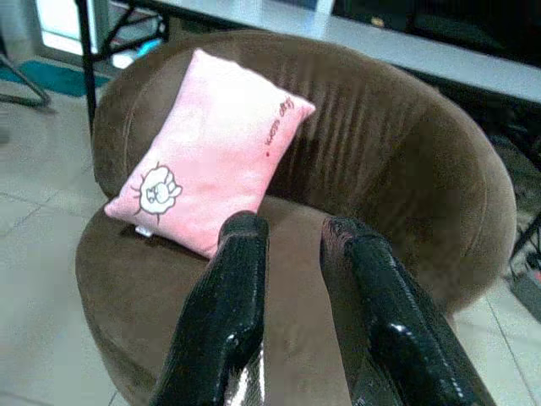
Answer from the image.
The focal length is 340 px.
(1) depth of point (x=438, y=81) relative to point (x=118, y=79), how much more
Solution: about 206 mm
(2) Find the depth of point (x=178, y=139).
Solution: about 615 mm
(3) Quick sanity check: point (x=246, y=67) more than 300 mm out from the camera? Answer yes or no.
Solution: yes
(4) Need depth of point (x=90, y=252) from the camera.
Solution: about 630 mm
(5) How far into the scene is point (x=177, y=62), counting from the camera?
Solution: about 716 mm
